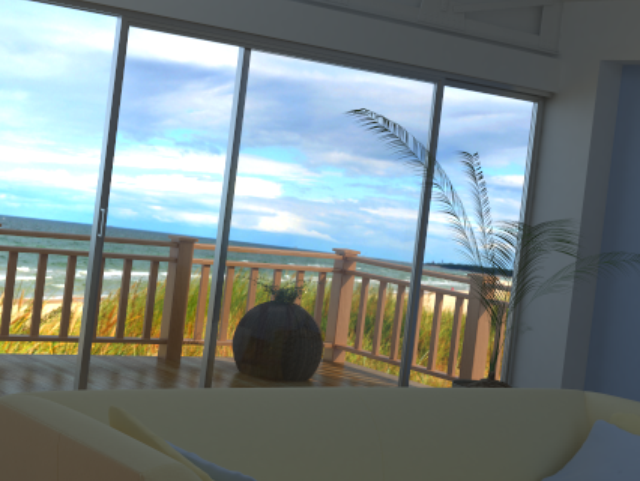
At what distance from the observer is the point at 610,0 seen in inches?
302

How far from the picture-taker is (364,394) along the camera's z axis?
4340 mm

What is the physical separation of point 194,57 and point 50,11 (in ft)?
21.4

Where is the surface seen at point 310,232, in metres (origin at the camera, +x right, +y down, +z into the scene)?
(-0.05, -0.05, 7.05)

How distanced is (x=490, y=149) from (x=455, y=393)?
11.4ft

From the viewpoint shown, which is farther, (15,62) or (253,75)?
(15,62)

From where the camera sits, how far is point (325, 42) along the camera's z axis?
22.6 feet

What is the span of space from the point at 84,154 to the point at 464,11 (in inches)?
243

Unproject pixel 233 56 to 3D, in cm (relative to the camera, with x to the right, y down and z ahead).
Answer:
(-43, -92, 665)

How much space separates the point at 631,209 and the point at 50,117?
6709 mm

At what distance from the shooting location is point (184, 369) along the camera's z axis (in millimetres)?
6682

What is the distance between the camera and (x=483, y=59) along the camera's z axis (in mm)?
7564

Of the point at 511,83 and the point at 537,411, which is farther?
the point at 511,83

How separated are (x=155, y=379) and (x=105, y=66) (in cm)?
677

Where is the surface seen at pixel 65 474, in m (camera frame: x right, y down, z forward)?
(-0.62, 0.57, 3.28)

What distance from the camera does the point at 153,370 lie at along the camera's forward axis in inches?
259

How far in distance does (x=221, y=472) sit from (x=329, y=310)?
3.90m

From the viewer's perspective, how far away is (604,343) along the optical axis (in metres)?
7.82

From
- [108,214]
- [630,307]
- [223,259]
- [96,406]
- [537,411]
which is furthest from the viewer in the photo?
[630,307]

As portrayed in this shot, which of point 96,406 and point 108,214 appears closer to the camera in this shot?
point 96,406

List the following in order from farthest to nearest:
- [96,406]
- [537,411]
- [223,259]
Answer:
[223,259]
[537,411]
[96,406]

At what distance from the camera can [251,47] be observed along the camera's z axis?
6.69 m

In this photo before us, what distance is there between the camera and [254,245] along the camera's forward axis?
6.85 m
